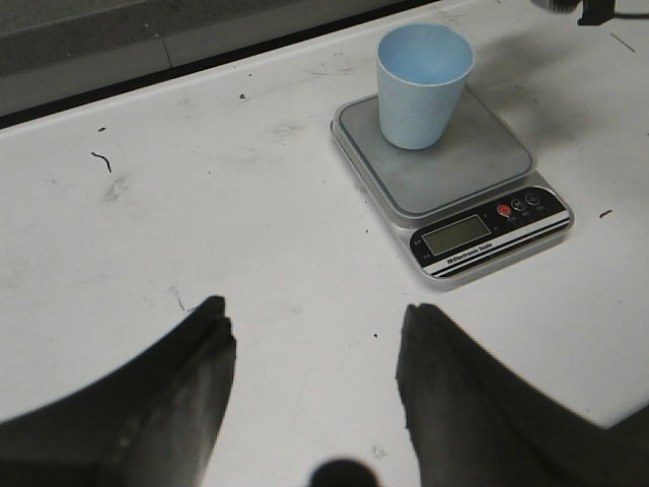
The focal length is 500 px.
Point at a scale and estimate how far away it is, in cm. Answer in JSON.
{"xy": [470, 207], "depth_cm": 42.3}
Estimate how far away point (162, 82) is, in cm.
55.2
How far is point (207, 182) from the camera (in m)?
0.471
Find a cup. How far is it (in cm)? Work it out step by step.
Pixel: (424, 60)
Opposite edges: (425, 23), (425, 146)
Span in pixels = 146 − 23 = 123 px
Real span ≈ 9.9 cm
Distance from the camera = focal length × real span ÷ span in pixels = 500 × 9.9 ÷ 123 = 40.2 cm
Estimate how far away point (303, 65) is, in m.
0.567
